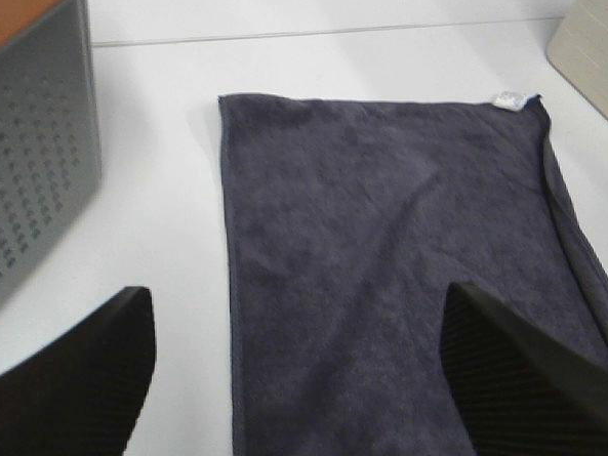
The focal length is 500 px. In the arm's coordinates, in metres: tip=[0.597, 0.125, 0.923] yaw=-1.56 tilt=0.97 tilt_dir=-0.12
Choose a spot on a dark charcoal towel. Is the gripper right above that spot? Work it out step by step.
Dark charcoal towel: at (364, 205)
Going straight down, the gripper lands at: (218, 444)
Error right in the image ≈ 0.100 m
Error up in the image ≈ 0.173 m
Image right, in the arm's axes = (cos(yaw), sin(yaw)) = (cos(-1.56), sin(-1.56)) = (0.011, -1.000)
Image up, in the arm's axes = (-sin(yaw), cos(yaw)) = (1.000, 0.011)
Move = error right × image right + error up × image up = 0.100 × (0.011, -1.000) + 0.173 × (1.000, 0.011) = (0.174, -0.098) m
Goal = tip + move = (0.597, 0.125) + (0.174, -0.098) = (0.771, 0.027) m
Distance to move = √(0.174² + (-0.098)²) = 0.200 m
Lined up (within 0.02 m)? 0.200 ≥ 0.02, so no
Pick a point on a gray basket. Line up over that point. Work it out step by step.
Gray basket: at (36, 168)
Going straight down, the gripper lands at: (218, 444)
Error right in the image ≈ -0.113 m
Error up in the image ≈ 0.116 m
Image right, in the arm's axes = (cos(yaw), sin(yaw)) = (cos(-1.56), sin(-1.56)) = (0.011, -1.000)
Image up, in the arm's axes = (-sin(yaw), cos(yaw)) = (1.000, 0.011)
Move = error right × image right + error up × image up = -0.113 × (0.011, -1.000) + 0.116 × (1.000, 0.011) = (0.115, 0.114) m
Goal = tip + move = (0.597, 0.125) + (0.115, 0.114) = (0.712, 0.239) m
Distance to move = √(0.115² + 0.114²) = 0.162 m
Already lined up (within 0.02 m)? 0.162 ≥ 0.02, so no
